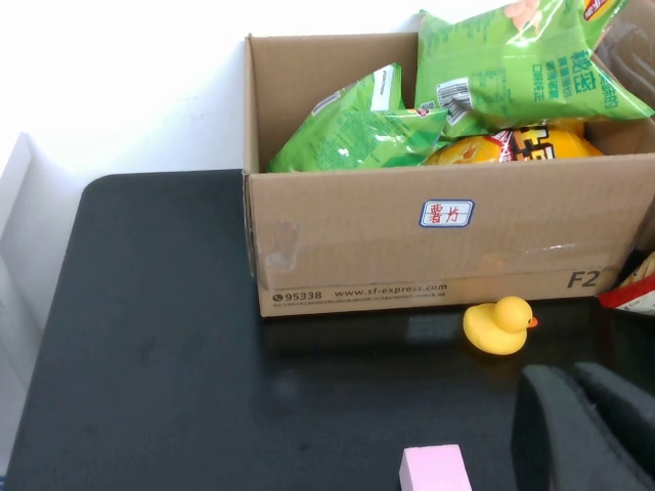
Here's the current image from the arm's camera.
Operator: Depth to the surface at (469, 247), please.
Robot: 0.476 meters.
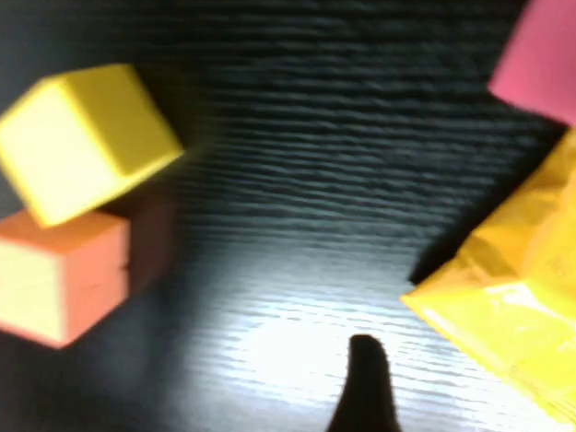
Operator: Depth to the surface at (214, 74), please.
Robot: 0.182 meters.
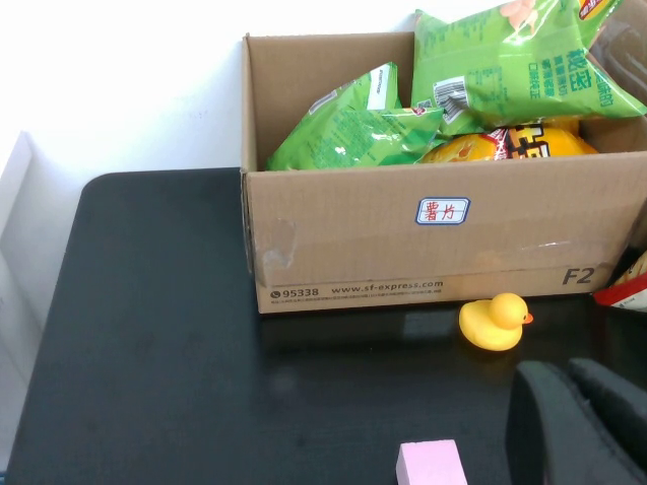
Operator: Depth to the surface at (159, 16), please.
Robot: 0.559 meters.
